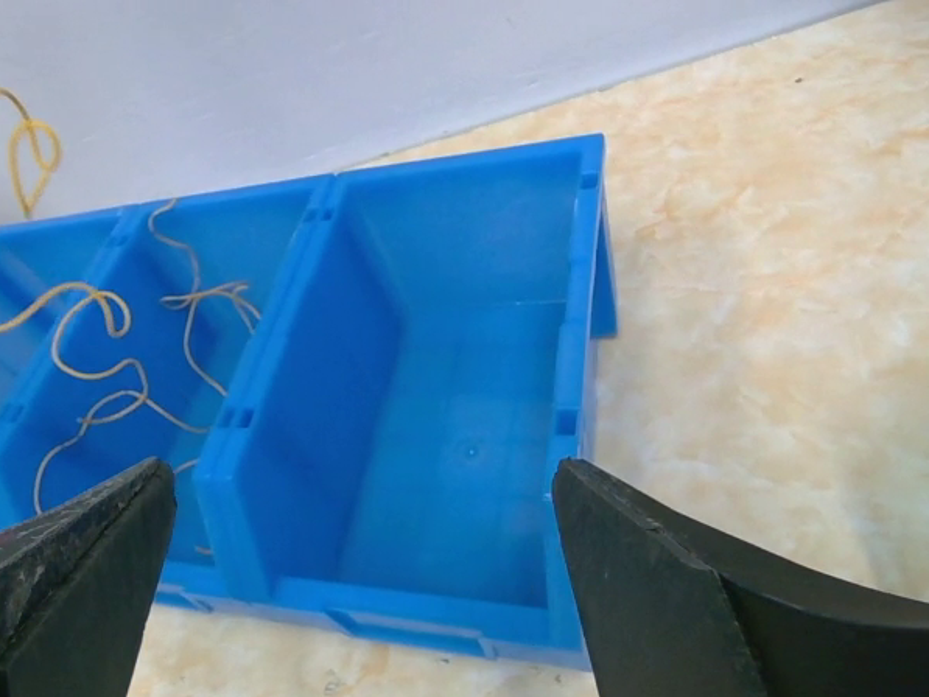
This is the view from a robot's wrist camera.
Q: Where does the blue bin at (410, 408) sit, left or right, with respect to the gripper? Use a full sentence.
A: The side of the gripper that the blue bin at (410, 408) is on is the right.
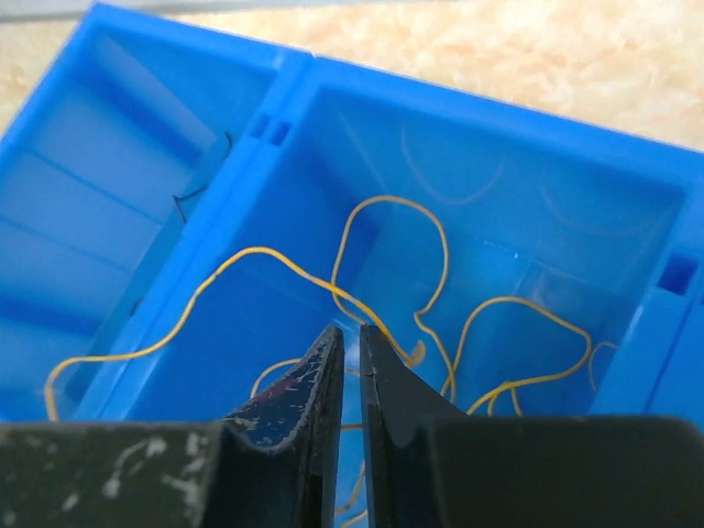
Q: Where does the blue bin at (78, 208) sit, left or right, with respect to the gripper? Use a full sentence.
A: The side of the gripper that the blue bin at (78, 208) is on is the left.
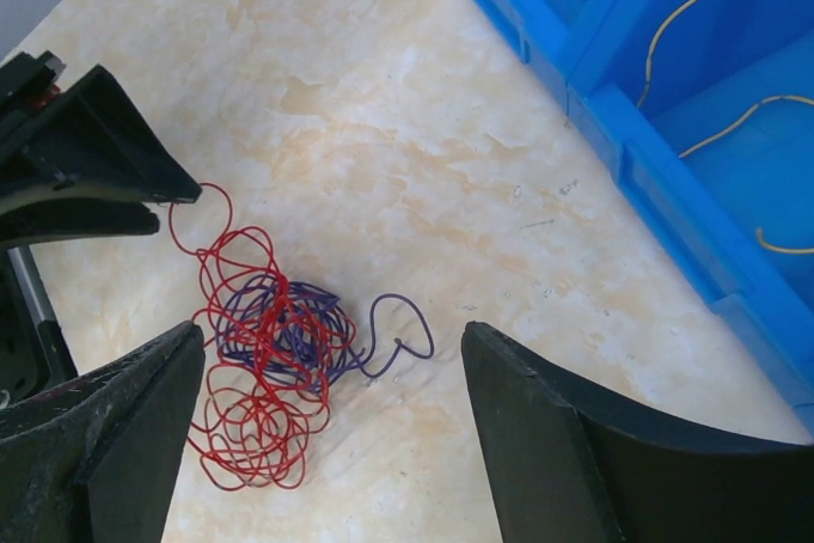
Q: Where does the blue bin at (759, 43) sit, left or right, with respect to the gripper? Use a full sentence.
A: The side of the gripper that the blue bin at (759, 43) is on is the right.
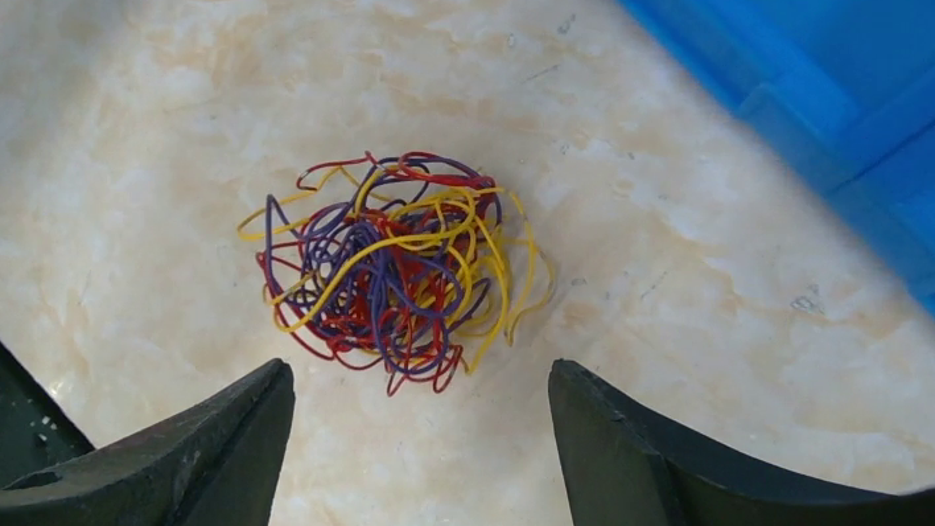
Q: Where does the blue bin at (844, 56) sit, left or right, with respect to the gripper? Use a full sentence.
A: The side of the gripper that the blue bin at (844, 56) is on is the right.
